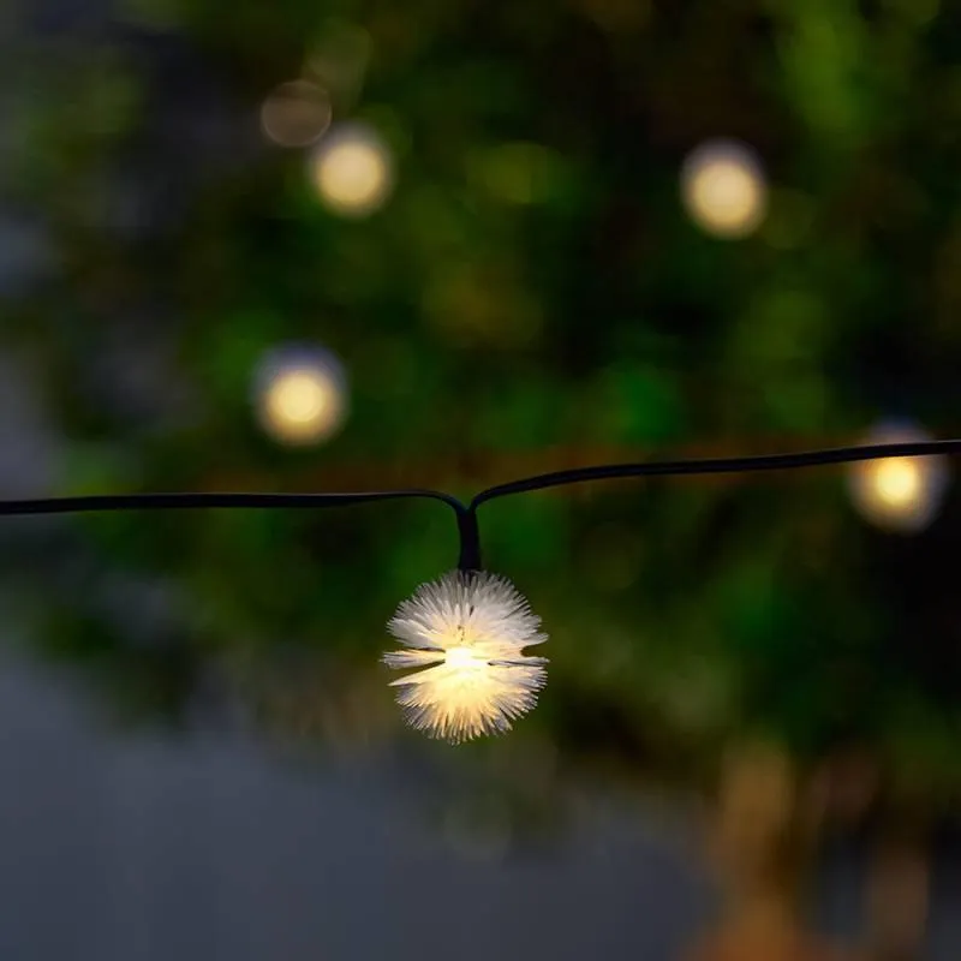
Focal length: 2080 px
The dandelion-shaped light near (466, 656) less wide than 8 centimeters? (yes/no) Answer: Yes
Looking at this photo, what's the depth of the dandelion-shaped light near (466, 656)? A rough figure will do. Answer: 42 centimeters
